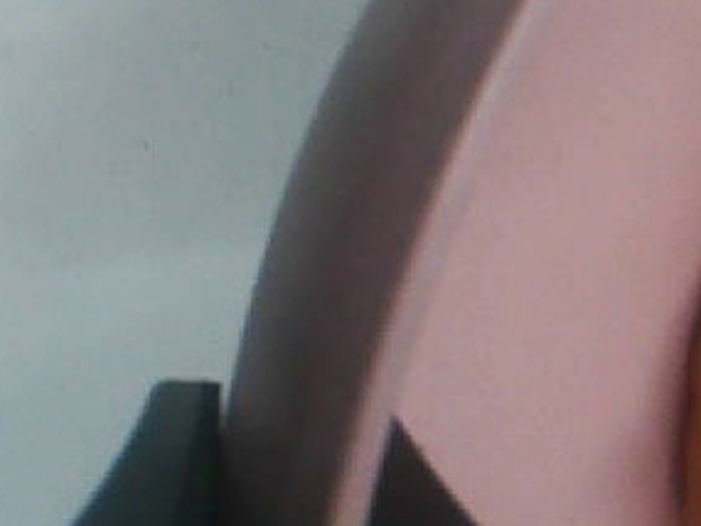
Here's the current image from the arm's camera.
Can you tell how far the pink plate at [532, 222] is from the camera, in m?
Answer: 0.13 m
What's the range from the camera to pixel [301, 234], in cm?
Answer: 9 cm
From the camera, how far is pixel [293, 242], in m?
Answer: 0.09 m
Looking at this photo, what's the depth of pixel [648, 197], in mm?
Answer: 141 mm
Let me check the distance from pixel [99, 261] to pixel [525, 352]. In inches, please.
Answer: 7 in
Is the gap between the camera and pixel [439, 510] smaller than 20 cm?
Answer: yes
